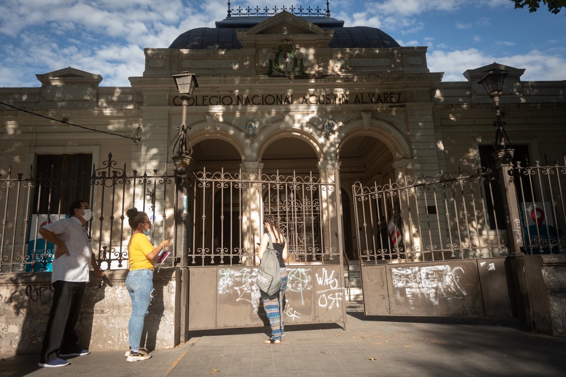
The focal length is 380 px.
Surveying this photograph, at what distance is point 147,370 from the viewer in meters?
4.12

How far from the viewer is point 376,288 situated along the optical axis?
6.96m

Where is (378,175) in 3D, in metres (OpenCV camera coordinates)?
(4.15, -0.58, 16.53)

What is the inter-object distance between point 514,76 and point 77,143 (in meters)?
16.5

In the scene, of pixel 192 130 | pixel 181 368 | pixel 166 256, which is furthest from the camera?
pixel 192 130

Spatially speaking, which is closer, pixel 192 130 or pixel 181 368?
pixel 181 368

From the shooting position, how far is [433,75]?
1298 cm

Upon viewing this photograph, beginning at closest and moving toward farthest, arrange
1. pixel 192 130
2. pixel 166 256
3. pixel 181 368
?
pixel 181 368 < pixel 166 256 < pixel 192 130

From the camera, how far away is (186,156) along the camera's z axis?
610 centimetres

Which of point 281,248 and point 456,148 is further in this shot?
point 456,148

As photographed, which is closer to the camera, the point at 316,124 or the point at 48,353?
the point at 48,353

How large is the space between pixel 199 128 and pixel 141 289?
883 centimetres

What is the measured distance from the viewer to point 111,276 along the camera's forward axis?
5328 mm

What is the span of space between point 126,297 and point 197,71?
9.75m

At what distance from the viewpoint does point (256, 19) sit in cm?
1848

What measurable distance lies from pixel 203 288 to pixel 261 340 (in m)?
1.20

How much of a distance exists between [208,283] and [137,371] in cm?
200

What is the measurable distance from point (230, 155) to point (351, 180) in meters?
5.69

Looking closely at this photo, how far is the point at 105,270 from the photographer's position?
5.30 m

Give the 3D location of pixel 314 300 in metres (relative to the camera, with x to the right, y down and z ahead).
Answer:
(0.53, 1.86, 6.28)

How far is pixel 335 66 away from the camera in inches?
530

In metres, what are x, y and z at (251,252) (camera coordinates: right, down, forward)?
(-0.90, 1.84, 10.95)

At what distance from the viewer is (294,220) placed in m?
6.57
